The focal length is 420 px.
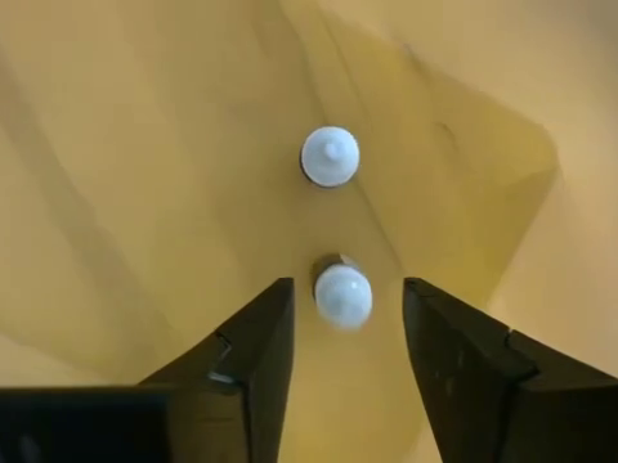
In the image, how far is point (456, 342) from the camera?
0.07m

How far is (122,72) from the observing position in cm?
15.8

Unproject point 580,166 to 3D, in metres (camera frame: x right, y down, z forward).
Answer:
(0.108, -0.026, 0.164)

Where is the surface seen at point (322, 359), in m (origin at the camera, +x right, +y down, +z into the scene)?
(0.005, 0.051, 0.168)

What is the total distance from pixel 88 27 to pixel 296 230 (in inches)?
4.28

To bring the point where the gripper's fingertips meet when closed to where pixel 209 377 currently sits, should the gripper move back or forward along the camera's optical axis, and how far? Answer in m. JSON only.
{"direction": "back", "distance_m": 0.050}

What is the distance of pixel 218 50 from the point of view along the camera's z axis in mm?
158

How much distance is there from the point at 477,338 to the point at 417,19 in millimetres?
133

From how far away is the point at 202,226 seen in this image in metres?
0.16

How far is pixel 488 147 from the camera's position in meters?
0.16

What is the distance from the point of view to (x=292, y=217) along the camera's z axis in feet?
0.54

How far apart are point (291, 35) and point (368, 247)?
0.282 ft

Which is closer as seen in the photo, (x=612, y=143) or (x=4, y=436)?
(x=4, y=436)

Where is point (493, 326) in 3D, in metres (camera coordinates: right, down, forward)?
(0.034, 0.018, 0.077)

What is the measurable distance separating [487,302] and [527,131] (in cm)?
7.0

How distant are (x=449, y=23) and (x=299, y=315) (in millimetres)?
127

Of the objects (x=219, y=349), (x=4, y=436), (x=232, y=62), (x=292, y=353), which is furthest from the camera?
(x=232, y=62)

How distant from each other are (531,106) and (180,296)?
0.16 metres

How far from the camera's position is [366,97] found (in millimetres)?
160

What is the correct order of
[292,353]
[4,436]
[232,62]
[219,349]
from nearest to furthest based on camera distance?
[4,436]
[219,349]
[292,353]
[232,62]

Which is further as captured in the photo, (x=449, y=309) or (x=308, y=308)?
(x=308, y=308)

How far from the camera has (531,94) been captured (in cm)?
16.1

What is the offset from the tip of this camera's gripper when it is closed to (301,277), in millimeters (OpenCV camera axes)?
(-15, 0, 56)

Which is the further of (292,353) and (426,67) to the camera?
(426,67)

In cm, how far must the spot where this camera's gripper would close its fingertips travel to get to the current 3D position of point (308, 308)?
6.0

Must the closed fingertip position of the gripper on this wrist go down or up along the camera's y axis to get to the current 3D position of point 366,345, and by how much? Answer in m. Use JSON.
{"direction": "down", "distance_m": 0.027}

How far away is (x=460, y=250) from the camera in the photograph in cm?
16.5
